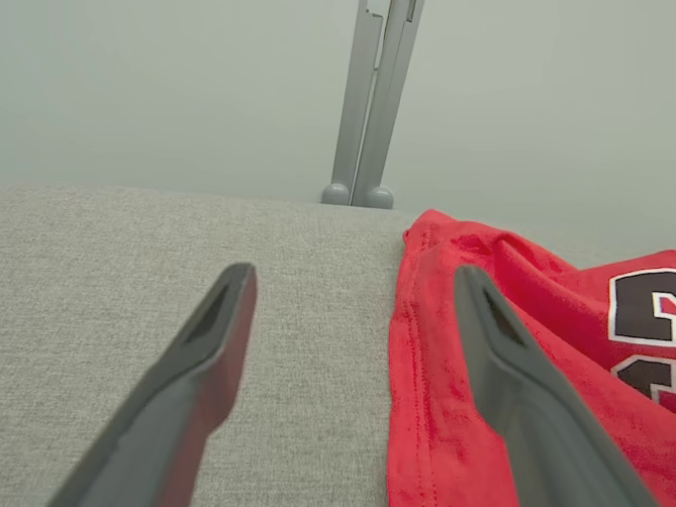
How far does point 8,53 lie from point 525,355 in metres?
0.696

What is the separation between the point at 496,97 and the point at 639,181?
11.22 inches

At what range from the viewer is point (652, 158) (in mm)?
728

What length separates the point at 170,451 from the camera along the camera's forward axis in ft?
0.217

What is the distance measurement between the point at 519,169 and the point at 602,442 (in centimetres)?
70.7

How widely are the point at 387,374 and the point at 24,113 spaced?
1.999 feet

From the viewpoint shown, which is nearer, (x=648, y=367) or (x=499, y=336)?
(x=499, y=336)

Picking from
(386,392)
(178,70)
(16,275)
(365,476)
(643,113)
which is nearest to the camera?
(365,476)

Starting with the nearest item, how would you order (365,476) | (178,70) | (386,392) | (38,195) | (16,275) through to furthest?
(365,476) → (386,392) → (16,275) → (38,195) → (178,70)

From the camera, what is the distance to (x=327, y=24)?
586 millimetres

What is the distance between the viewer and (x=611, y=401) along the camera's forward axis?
0.215m

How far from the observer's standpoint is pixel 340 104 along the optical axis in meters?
0.644

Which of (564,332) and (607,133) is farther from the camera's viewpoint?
(607,133)

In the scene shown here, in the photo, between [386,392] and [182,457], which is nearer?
[182,457]

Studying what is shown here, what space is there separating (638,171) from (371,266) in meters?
0.618

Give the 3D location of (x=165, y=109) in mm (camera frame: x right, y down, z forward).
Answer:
(-219, -186, 628)

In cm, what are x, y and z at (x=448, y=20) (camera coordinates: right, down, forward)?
(13.5, -28.5, 59.5)

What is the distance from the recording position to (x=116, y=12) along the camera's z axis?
0.559 m

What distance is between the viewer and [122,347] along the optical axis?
23.3cm

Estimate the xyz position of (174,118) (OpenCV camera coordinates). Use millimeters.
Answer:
(-210, -176, 635)

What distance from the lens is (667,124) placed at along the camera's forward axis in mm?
701

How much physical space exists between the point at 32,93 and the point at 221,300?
656mm

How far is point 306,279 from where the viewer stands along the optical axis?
0.971 ft
